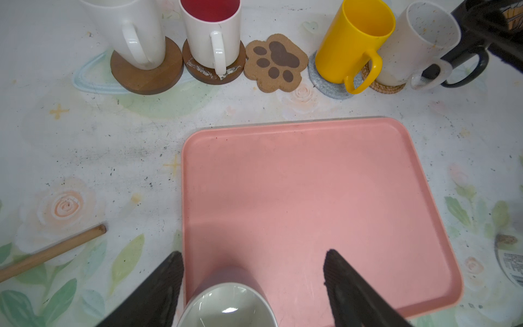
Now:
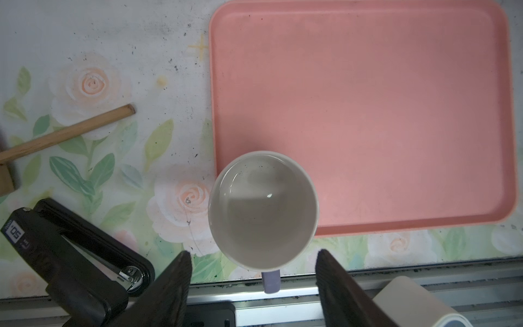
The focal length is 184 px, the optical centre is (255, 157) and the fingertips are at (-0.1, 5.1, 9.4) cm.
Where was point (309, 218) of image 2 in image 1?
out of view
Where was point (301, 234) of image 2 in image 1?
out of view
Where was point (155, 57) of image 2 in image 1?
[132, 176]
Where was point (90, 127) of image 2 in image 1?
[54, 254]
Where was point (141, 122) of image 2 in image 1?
[111, 240]
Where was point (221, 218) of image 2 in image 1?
out of view
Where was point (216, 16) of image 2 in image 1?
[189, 141]
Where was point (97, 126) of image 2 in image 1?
[63, 252]
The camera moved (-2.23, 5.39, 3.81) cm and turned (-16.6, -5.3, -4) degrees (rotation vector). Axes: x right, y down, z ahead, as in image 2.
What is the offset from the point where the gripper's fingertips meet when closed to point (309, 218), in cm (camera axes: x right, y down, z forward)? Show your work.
In image 1: out of view, so can't triangulate
Depth by eye ≈ 15.3 cm
Right of the camera ≈ 4.5 cm
Down from the camera ≈ 4.7 cm
From the fingertips = (right, down, depth) − fingertips = (4.5, 4.7, 15.3) − (-0.1, 5.1, 9.4) = (4.6, -0.4, 5.9) cm
Would the fingertips close on that exact spot? no
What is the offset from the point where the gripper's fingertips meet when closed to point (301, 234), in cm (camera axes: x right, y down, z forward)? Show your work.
In image 1: out of view, so can't triangulate
Depth by eye ≈ 15.5 cm
Right of the camera ≈ 3.9 cm
Down from the camera ≈ 6.1 cm
From the fingertips = (right, down, depth) − fingertips = (3.9, 6.1, 15.5) − (-0.1, 5.1, 9.4) = (4.0, 1.0, 6.1) cm
Would the fingertips close on that exact spot? no
